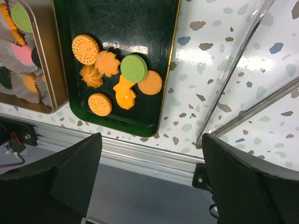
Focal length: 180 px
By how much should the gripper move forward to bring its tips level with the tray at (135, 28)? Approximately 186 millimeters
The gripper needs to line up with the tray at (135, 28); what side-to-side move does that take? Left by 24 millimeters
